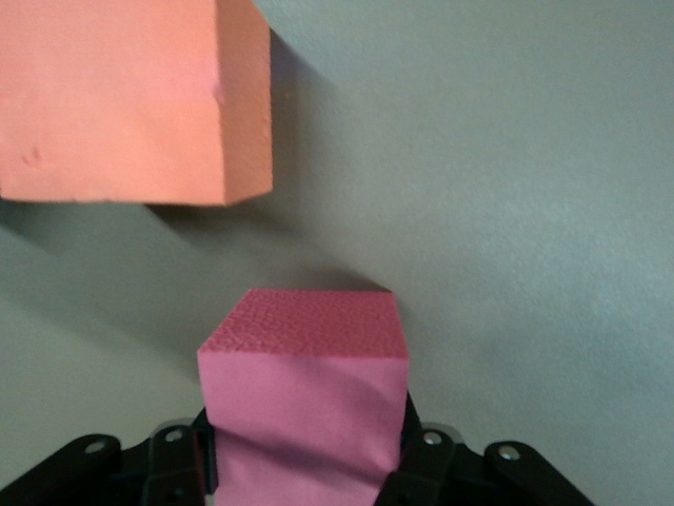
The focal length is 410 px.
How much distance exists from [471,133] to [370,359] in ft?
0.311

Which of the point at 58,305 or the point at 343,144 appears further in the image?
the point at 58,305

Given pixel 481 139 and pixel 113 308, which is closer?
pixel 481 139

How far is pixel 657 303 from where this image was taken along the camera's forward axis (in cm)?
16.3

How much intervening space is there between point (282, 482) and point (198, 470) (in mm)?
37

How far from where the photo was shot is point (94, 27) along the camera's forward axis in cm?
9.5

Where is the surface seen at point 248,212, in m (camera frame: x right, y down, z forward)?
(-0.037, -0.018, 0.165)

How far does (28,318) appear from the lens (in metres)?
0.182

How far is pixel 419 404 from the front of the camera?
180 millimetres

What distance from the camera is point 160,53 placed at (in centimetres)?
9.6

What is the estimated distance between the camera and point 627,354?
16.9cm

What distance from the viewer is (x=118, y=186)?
0.104m

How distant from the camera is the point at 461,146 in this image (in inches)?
6.06

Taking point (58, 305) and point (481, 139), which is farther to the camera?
point (58, 305)

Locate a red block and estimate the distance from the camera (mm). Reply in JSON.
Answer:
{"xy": [305, 390], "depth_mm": 114}

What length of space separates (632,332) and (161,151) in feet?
0.613

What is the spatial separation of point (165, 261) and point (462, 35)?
0.145 metres

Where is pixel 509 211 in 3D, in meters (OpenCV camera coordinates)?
(0.066, -0.018, 0.159)
